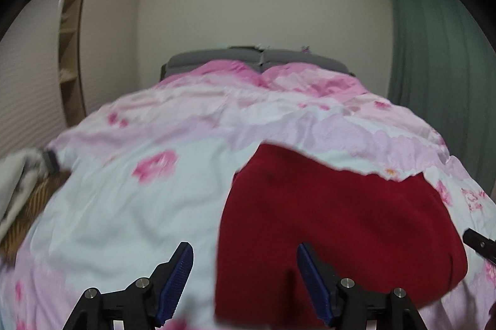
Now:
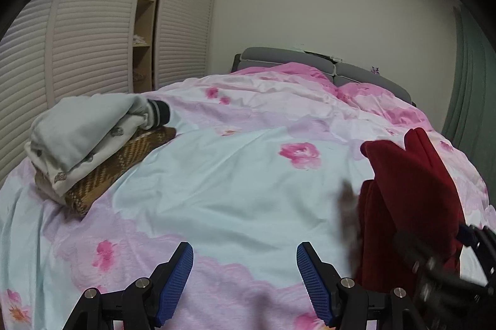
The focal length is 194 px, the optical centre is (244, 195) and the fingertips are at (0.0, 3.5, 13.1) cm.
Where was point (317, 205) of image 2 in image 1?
[161, 219]
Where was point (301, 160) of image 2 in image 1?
[151, 175]
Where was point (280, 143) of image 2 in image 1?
[140, 159]
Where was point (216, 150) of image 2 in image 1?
[93, 182]
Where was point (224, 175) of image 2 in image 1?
[91, 208]
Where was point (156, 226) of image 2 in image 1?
[50, 264]
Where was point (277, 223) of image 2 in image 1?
[122, 247]
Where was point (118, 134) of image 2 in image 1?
[20, 191]
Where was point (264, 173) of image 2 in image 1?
[116, 198]
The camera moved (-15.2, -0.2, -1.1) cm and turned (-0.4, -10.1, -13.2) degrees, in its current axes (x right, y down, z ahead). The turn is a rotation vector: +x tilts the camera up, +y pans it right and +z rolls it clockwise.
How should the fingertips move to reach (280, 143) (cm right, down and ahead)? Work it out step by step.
Same point in image 1: (140, 159)
Lens distortion: too large to triangulate
Depth: about 29.6 cm
Right of the camera: about 5.9 cm
Down from the camera: about -8.4 cm
Offset = (right, down, depth) - fingertips = (5.9, -8.4, 29.6) - (0.0, 3.5, 13.1) = (5.9, -11.9, 16.5) cm
Between the fingers? no
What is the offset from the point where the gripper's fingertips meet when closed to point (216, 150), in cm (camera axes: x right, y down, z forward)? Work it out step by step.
Same point in image 1: (93, 182)
Lens distortion: too large to triangulate
Depth: about 30.8 cm
Right of the camera: about -4.5 cm
Down from the camera: about -7.5 cm
Offset = (right, down, depth) - fingertips = (-4.5, -7.5, 30.8) - (0.0, 3.5, 13.1) = (-4.5, -11.0, 17.7) cm
Between the fingers? no
